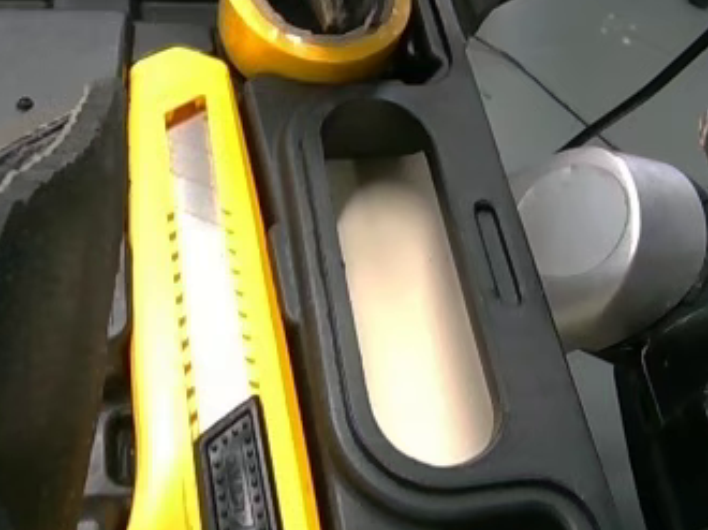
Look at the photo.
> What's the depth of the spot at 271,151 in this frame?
206 mm
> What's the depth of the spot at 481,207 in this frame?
211 mm
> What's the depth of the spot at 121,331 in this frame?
177 mm
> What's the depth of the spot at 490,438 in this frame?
182 mm
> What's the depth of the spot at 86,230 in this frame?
81 mm
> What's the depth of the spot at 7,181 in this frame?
69 mm
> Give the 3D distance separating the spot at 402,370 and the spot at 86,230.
117 mm
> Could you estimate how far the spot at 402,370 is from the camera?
189 mm
